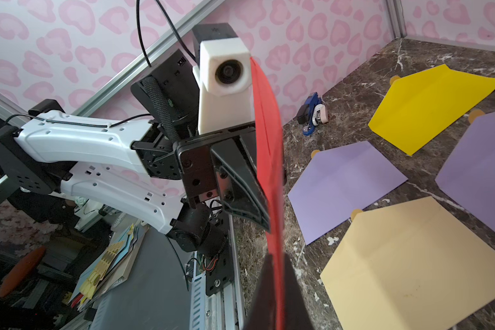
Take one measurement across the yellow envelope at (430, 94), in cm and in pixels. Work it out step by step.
Physical span: about 13.9 cm
Opposite edges: (413, 73), (452, 122)
Span in the image = sqrt((452 - 413)^2 + (122 - 73)^2) = 63 px
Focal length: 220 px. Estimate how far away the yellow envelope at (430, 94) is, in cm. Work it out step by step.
Depth = focal length * physical span / span in the image = 220 * 13.9 / 63 = 48.5 cm
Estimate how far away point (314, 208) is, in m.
0.458
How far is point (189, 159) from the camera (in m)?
0.174
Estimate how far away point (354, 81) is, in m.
0.670
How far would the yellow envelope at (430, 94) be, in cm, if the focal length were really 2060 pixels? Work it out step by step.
Depth = focal length * physical span / span in the image = 2060 * 13.9 / 63 = 454.5 cm
